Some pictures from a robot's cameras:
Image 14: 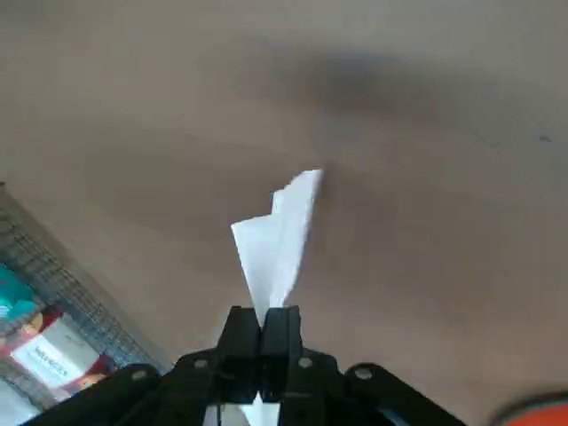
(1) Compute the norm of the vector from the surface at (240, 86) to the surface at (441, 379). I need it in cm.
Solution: 38.6 centimetres
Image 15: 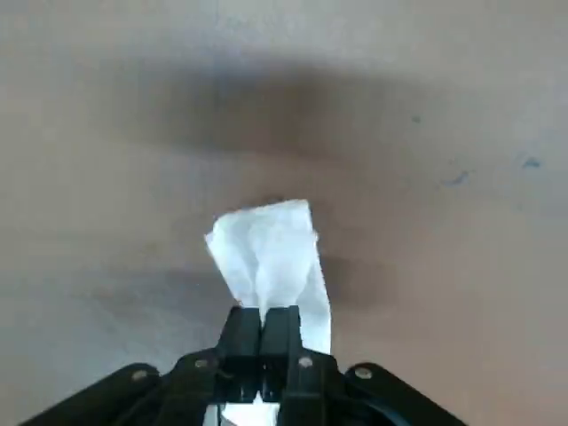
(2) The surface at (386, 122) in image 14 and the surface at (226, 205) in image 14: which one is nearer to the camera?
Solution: the surface at (386, 122) in image 14
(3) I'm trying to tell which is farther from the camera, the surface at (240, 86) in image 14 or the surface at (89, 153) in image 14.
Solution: the surface at (89, 153) in image 14
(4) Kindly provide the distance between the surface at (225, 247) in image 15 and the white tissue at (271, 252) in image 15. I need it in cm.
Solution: 2.2 centimetres
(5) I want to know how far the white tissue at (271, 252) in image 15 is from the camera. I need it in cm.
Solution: 16.1 centimetres
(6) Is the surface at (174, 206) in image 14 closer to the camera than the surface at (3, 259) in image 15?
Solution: no
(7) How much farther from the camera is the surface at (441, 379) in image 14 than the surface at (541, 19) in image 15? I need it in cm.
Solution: 25.8 centimetres
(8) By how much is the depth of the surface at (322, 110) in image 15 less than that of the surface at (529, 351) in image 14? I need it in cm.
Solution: 20.6 centimetres
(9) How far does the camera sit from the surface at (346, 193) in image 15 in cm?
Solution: 16.6 centimetres
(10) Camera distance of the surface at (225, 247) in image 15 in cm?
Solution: 16.4 centimetres
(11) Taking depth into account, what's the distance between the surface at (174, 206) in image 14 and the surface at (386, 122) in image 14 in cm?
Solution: 21.9 centimetres
